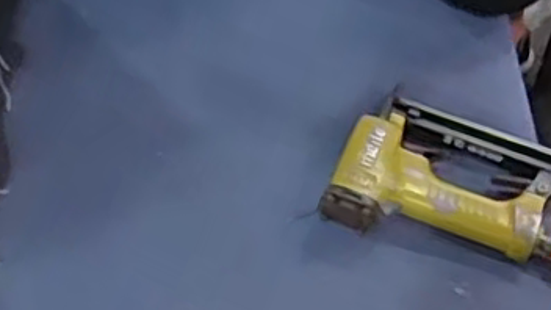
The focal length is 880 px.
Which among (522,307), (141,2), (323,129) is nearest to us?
(522,307)

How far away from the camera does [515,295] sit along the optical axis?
692 mm

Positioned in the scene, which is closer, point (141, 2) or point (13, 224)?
point (13, 224)

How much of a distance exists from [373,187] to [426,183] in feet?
0.155

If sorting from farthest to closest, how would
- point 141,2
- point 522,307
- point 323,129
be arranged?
point 141,2 → point 323,129 → point 522,307

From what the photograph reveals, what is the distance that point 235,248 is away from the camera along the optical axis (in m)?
0.718

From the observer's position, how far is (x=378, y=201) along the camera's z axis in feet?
2.286

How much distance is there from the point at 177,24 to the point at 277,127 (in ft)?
0.519

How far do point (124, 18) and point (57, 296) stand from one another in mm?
297

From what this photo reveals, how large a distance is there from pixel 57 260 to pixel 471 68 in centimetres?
40.3

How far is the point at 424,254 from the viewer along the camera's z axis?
70.9 centimetres

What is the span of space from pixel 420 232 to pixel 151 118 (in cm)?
26.1

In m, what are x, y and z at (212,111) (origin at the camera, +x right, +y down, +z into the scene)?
(-0.057, -0.039, 0.797)

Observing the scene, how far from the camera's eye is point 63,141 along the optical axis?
780 mm

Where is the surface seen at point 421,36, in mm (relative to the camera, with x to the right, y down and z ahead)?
(139, -111, 835)

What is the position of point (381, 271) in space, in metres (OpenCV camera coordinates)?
(0.086, 0.095, 0.704)

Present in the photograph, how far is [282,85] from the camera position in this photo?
0.826m

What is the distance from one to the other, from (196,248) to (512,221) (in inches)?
10.15

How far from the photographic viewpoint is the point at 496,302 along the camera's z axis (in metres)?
0.691

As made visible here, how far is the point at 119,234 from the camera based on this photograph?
0.726 meters

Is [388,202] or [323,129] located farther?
[323,129]

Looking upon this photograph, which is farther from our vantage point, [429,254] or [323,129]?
[323,129]

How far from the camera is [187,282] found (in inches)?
27.96
